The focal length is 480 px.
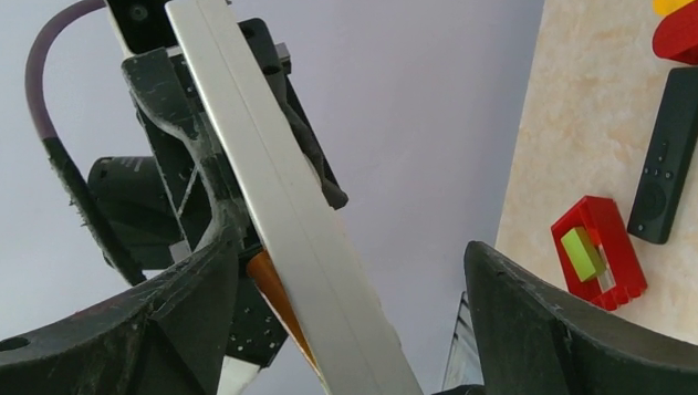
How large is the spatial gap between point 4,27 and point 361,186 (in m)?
0.506

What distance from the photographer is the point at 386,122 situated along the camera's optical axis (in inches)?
27.52

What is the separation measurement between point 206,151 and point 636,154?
0.439 m

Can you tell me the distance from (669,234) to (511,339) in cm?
38.1

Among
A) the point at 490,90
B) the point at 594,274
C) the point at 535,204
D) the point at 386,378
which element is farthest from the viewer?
the point at 490,90

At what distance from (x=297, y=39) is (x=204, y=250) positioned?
0.578 metres

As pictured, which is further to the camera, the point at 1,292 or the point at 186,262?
the point at 1,292

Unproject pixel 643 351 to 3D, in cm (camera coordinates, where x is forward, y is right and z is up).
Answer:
(6.8, 4.2, -2.2)

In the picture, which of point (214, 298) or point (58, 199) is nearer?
point (214, 298)

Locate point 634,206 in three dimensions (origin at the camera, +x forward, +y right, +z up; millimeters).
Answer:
(425, 259, -8)

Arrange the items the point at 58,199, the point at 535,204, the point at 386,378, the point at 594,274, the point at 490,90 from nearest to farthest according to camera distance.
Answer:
the point at 386,378 < the point at 594,274 < the point at 535,204 < the point at 58,199 < the point at 490,90

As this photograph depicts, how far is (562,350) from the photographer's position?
3.07 inches

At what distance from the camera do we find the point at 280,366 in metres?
0.740

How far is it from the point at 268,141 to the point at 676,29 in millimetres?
396

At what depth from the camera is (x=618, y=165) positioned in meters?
0.466

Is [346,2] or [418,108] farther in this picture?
[418,108]

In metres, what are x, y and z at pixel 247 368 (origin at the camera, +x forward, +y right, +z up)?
(0.342, -0.071, -0.121)

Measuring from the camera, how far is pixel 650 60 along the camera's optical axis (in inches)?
17.35

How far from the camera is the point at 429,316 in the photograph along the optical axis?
770mm

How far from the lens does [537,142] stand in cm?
61.5

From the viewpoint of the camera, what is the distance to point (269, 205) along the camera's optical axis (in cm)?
12.6

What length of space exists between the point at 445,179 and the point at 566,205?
0.710ft

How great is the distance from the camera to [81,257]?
2.203ft
